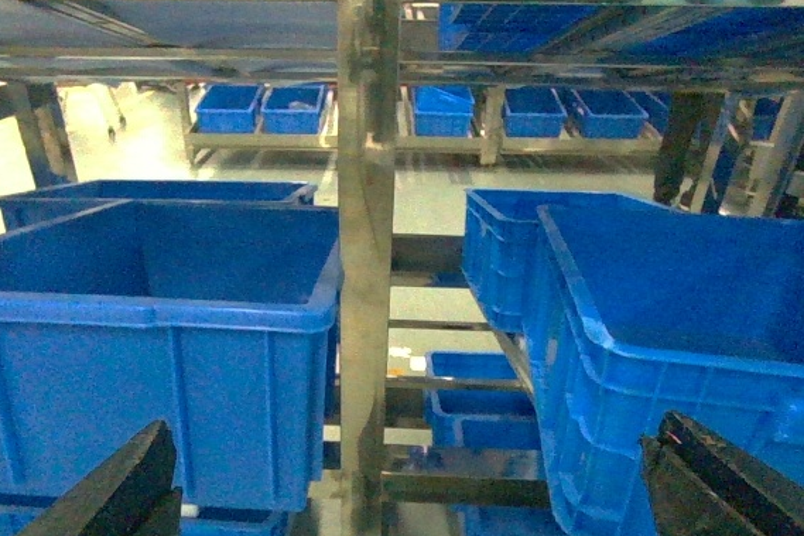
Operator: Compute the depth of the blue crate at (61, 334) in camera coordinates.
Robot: 39.4 centimetres.
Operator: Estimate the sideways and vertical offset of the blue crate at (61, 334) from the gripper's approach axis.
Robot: Left: 21.8 centimetres, then down: 14.4 centimetres.
